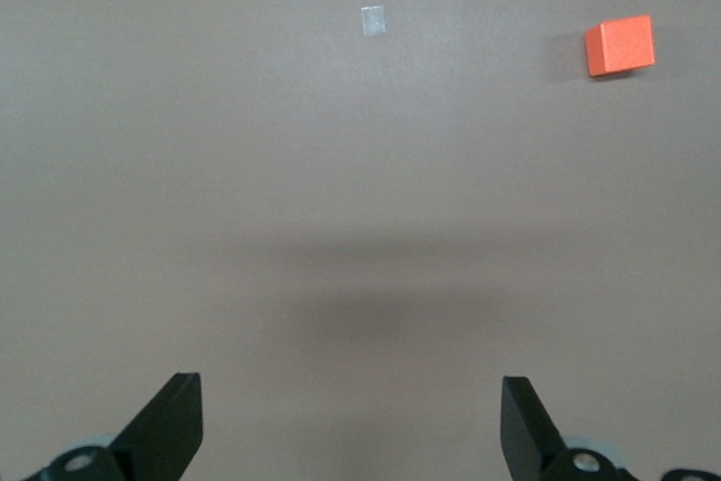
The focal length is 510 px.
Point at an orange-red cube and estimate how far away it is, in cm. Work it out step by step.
Pixel: (620, 44)
Endpoints: (616, 20), (623, 70)
Apparent span = sqrt((623 - 616)^2 + (70 - 20)^2) = 50 px
True span: about 4.9 cm
Depth = focal length * true span / apparent span = 510 * 4.9 / 50 = 50.0 cm
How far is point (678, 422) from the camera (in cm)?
59.7
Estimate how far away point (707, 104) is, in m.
0.550
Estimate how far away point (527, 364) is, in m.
0.595
